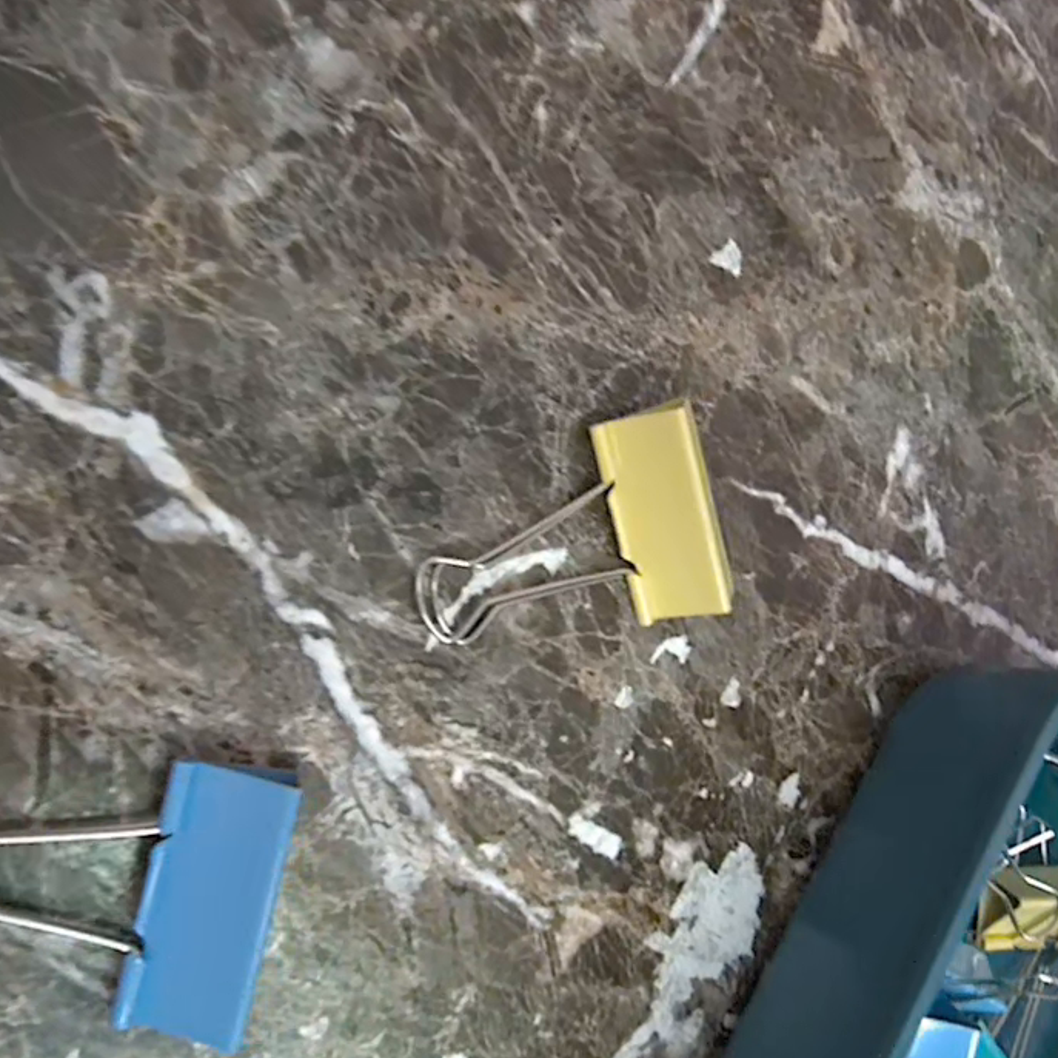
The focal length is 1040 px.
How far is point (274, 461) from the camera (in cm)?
22.0
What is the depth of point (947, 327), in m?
0.338
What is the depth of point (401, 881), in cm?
24.3
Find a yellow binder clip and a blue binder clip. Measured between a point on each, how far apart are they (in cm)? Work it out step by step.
Yellow binder clip: at (655, 476), depth ~ 25.9 cm
Blue binder clip: at (224, 823), depth ~ 20.8 cm
Difference in the image plane ~ 11.0 cm
Depth difference = 25.9 - 20.8 = 5.1 cm
Total distance = sqrt(difference in the image plane**2 + depth difference**2) = sqrt(11.0**2 + 5.1**2) = 12.1 cm
